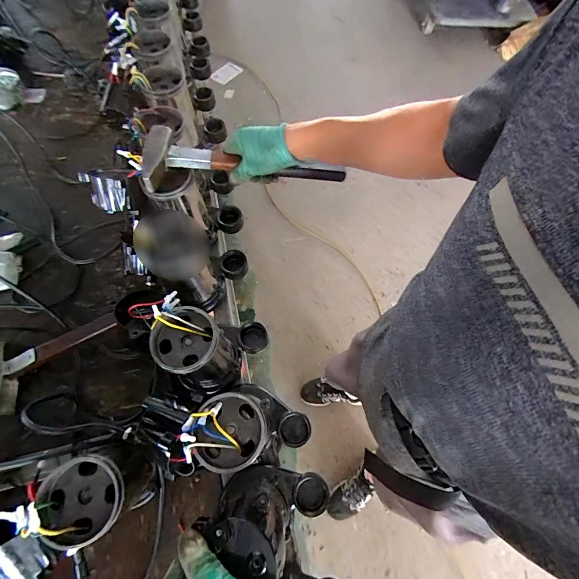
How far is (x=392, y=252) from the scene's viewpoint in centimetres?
159.0

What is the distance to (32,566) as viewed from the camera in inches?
14.31

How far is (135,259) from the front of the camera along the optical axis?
0.558m

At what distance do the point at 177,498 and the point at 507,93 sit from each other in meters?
0.700

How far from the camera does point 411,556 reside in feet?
3.688

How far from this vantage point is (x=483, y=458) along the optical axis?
247 mm

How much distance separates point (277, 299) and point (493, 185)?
124.5cm

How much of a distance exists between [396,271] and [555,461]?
144.6 centimetres

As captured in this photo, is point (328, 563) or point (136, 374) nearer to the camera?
point (136, 374)

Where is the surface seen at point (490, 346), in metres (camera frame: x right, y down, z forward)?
(0.144, 0.041, 0.227)

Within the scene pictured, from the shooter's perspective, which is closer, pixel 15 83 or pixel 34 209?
pixel 34 209

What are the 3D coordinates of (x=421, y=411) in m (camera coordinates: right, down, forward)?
(0.134, 0.123, 0.320)

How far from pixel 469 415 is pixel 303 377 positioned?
111.8 cm

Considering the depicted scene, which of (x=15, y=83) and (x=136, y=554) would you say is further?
(x=15, y=83)

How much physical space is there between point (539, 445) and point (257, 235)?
4.711ft

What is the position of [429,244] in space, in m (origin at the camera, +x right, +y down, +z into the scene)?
(0.701, -0.225, 1.586)

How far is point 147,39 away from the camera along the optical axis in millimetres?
666

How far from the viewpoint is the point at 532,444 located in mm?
197

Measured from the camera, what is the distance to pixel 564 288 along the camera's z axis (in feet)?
0.586

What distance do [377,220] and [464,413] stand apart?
1.603 m

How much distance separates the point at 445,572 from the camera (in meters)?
1.096

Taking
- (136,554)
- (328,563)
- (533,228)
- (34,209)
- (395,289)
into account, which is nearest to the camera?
(533,228)

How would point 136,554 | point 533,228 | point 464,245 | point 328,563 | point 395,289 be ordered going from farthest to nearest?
point 395,289, point 328,563, point 136,554, point 464,245, point 533,228
